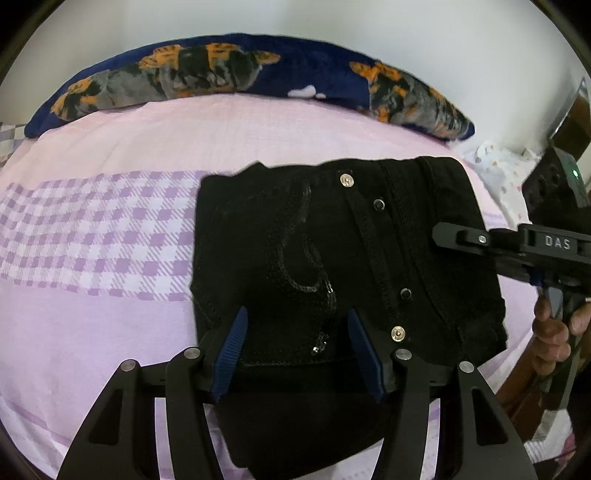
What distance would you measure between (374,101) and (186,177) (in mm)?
396

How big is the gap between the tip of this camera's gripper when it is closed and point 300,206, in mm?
70

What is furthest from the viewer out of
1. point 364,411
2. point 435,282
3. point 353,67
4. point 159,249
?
point 353,67

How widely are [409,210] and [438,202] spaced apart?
2.7 cm

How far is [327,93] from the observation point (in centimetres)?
35.1

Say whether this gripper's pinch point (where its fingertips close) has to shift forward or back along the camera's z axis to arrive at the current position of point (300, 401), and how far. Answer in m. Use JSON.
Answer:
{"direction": "back", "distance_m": 0.028}

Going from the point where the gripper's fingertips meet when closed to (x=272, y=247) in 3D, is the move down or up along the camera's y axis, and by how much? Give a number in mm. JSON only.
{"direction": "up", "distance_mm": 36}

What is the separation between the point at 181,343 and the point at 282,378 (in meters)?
0.077

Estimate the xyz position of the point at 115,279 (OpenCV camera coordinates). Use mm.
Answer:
(-144, 24, 138)

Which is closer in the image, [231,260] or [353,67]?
[231,260]

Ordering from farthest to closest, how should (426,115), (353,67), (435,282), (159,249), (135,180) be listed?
(426,115)
(353,67)
(135,180)
(159,249)
(435,282)

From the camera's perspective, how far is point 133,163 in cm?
19.8

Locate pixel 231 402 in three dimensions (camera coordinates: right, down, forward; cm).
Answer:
(-3.3, 7.8, 9.4)

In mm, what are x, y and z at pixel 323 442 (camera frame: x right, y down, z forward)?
(15, 105, 91)

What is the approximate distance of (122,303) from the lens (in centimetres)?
13.2

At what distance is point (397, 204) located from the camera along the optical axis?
0.157 metres

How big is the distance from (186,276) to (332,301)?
0.357 feet

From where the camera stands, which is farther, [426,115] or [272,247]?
[426,115]

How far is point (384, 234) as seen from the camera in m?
0.150

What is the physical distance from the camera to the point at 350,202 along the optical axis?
6.28 inches

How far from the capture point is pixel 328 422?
97mm

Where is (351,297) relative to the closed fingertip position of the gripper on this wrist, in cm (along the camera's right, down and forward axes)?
(3.3, -0.7, 0.0)

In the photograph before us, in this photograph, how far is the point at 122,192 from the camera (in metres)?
0.177

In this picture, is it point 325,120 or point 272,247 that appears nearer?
point 272,247

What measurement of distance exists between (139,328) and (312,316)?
123 millimetres

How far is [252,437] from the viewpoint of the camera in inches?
3.50

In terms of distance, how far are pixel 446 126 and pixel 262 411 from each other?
671 millimetres
